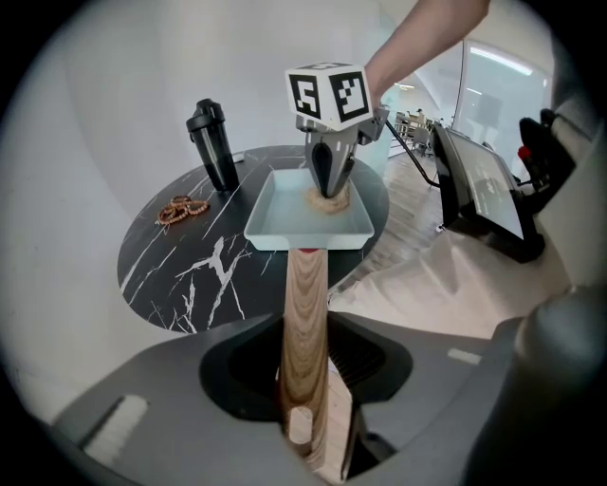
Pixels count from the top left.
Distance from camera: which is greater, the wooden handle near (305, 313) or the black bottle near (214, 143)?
The black bottle
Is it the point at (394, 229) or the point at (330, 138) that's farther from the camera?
The point at (394, 229)
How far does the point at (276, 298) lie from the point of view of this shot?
About 15.1 cm
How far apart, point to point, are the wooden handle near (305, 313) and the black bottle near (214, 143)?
About 37.2 cm
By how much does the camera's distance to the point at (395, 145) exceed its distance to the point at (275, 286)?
About 263.6 cm
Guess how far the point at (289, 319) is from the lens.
About 9.5 cm
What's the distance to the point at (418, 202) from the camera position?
About 147.9 cm
